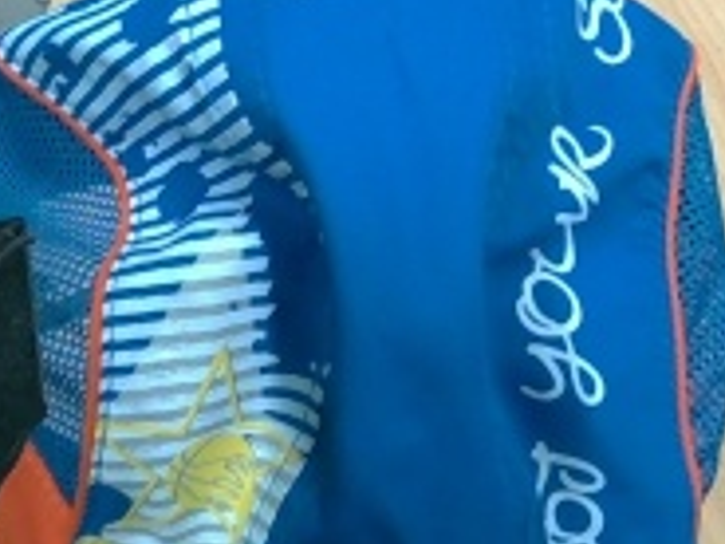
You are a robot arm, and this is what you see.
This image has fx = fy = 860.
far object pixel (41, 136) vs pixel (368, 175):
pixel (41, 136)
viewer distance to pixel (561, 463) (inches):
5.8
pixel (112, 183) depth from viewpoint (inches):
5.8
camera range to pixel (482, 76) (inches):
5.1
pixel (120, 482) depth (from camera) (inches):
5.7
pixel (143, 147) range from camera (inches):
5.5
